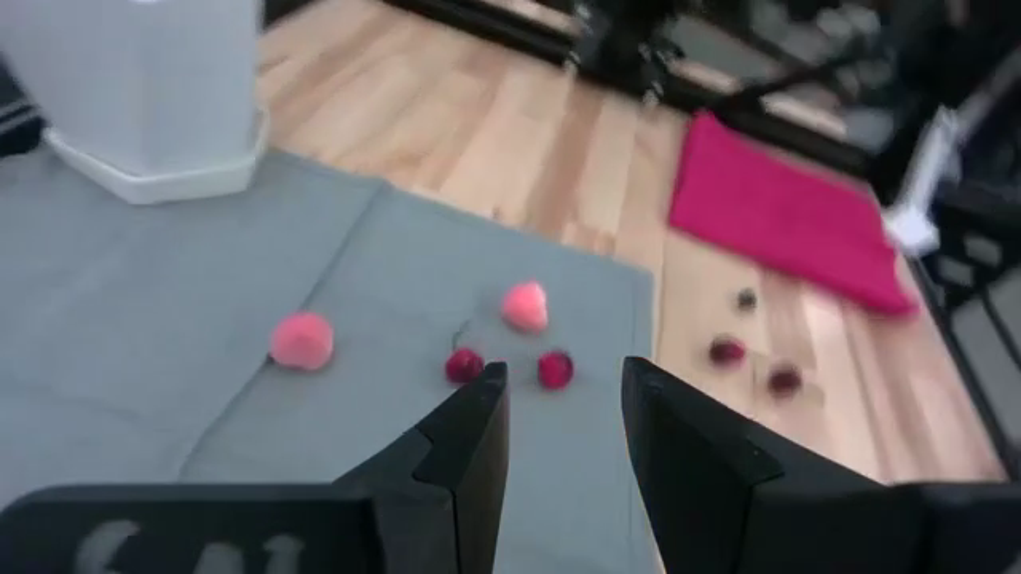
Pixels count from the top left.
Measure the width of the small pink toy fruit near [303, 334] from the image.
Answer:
About 3.1cm, judging by the image.
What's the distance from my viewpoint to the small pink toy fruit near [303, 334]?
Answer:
27.5cm, roughly.
